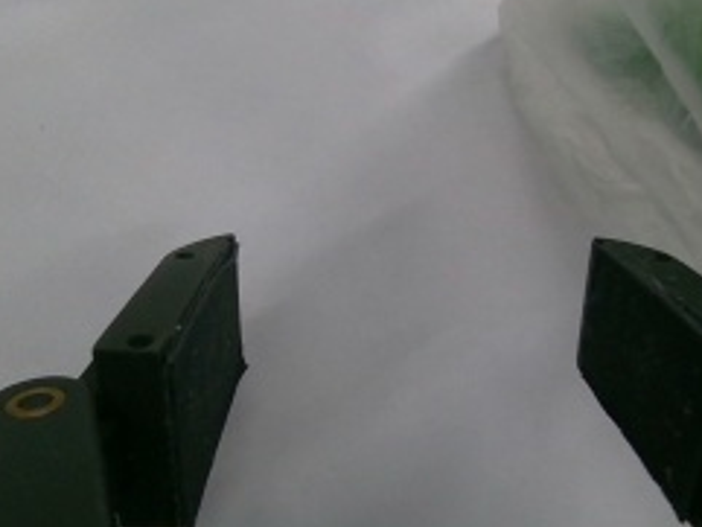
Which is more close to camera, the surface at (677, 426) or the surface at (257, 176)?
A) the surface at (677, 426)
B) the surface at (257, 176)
A
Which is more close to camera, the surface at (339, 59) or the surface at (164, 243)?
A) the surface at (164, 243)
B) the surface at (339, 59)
A
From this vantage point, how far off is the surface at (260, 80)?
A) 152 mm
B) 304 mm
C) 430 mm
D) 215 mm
A
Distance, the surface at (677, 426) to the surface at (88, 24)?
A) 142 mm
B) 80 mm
A
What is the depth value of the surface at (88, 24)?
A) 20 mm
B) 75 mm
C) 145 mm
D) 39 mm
C
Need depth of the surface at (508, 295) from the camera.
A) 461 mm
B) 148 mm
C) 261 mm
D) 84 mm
B
